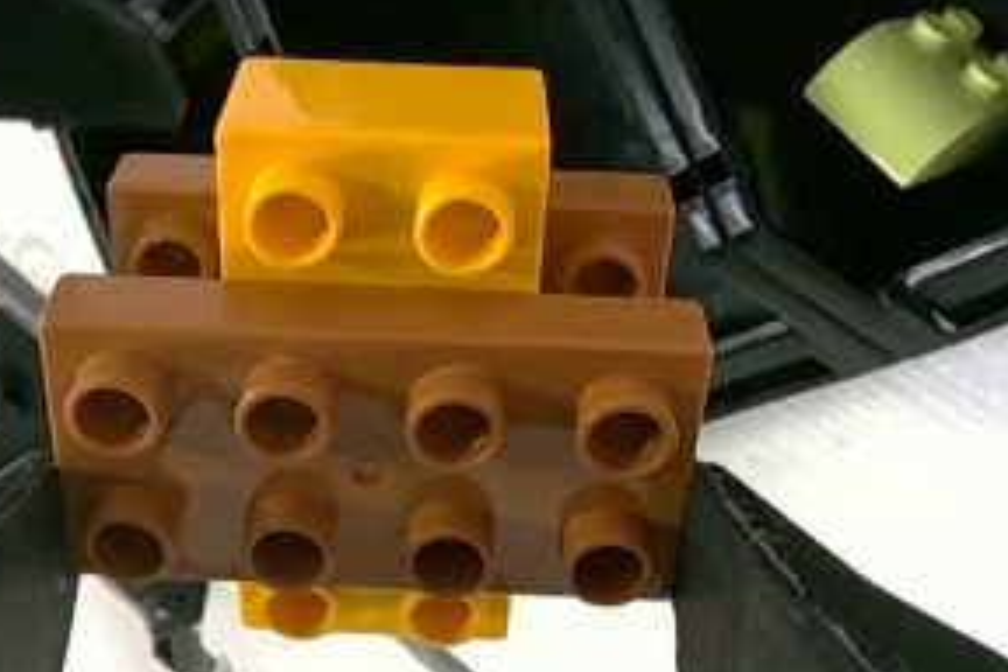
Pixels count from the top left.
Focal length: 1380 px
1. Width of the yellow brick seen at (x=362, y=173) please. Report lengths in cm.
2.2 centimetres
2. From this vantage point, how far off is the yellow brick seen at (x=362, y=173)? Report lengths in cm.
12.8 centimetres
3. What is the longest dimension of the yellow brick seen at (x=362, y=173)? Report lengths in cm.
3.1 centimetres
